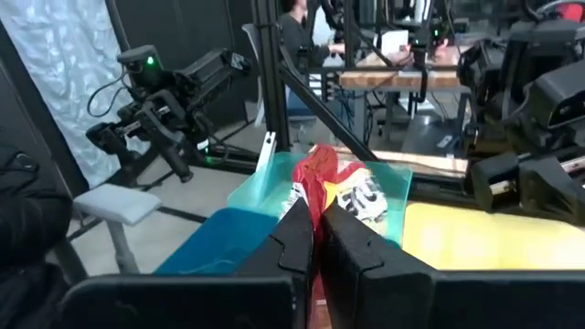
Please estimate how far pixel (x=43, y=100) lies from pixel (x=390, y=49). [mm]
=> Straight line: 2101 mm.
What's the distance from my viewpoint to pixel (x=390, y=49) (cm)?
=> The depth is 174.9 cm.
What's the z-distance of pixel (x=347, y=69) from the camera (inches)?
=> About 62.9 in from the camera.
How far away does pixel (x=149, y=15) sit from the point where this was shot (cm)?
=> Looks like 257.3 cm.
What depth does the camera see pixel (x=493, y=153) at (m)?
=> Estimated at 0.424 m.
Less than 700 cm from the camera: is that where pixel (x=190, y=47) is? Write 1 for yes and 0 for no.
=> 1
